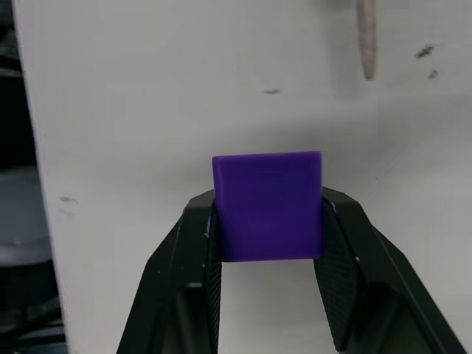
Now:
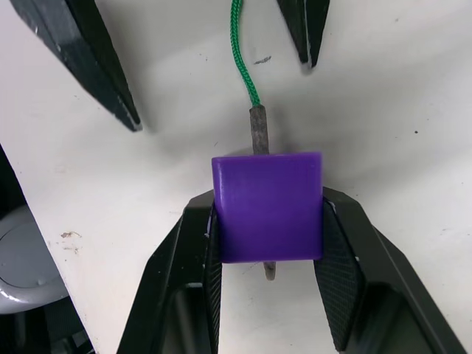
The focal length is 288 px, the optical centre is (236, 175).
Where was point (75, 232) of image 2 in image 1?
[74, 199]
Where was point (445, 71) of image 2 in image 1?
[420, 136]
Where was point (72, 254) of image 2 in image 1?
[67, 218]
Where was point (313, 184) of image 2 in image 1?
on the gripper
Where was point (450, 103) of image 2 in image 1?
[419, 164]
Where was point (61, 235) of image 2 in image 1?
[60, 198]
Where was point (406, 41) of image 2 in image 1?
[394, 104]
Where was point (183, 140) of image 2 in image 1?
[188, 141]
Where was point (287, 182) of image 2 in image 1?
moved
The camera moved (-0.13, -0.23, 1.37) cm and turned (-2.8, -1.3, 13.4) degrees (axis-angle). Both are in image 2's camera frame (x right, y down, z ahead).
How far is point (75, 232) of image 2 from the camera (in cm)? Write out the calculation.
In image 1: (74, 199)
Lens distortion: small
With the camera's turn undone = (74, 199) rotated by (2.8, 1.3, -13.4) degrees = (91, 220)
Shift in x = 91 - 75 = 16 px
Pixels from centre = 91 - 236 = -145 px
Depth = (focal length * move right - pixels from centre * move ahead) / shift = (288 * (-0.13) - (-145) * 1.37) / 16 = (-37.44 - (-198.65)) / 16 = 161.21 / 16 = 10.1 cm
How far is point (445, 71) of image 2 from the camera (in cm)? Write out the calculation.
In image 1: (420, 136)
Lens distortion: small
With the camera's turn undone = (420, 136) rotated by (2.8, 1.3, -13.4) degrees = (415, 77)
Shift in x = 415 - 445 = -30 px
Pixels from centre = 415 - 236 = 179 px
Depth = (focal length * move right - pixels from centre * move ahead) / shift = (288 * (-0.13) - 179 * 1.37) / (-30) = (-37.44 - 245.23) / (-30) = -282.67 / (-30) = 9.4 cm
